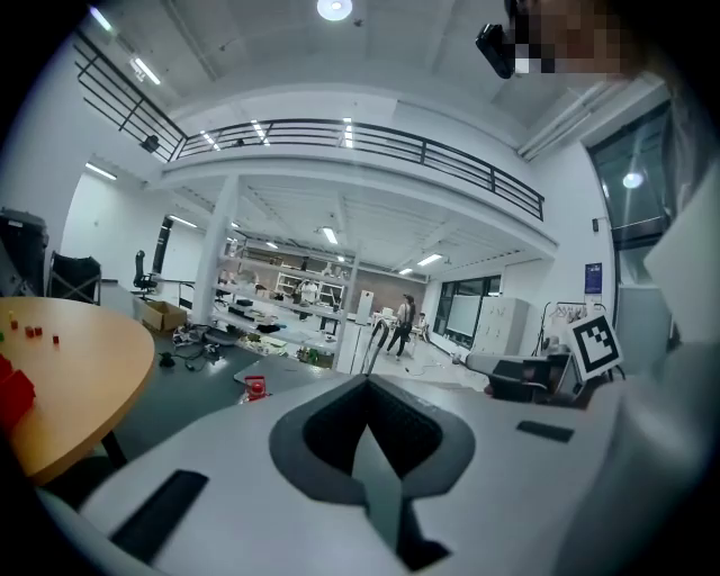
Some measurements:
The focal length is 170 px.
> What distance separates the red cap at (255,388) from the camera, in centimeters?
66.0 centimeters
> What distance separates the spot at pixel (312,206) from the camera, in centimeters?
321.0 centimeters
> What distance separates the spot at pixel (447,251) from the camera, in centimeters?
404.5 centimeters
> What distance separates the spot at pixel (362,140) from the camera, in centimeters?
211.5 centimeters
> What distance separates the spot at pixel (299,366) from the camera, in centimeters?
159.4 centimeters
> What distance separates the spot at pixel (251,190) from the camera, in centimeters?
276.8 centimeters
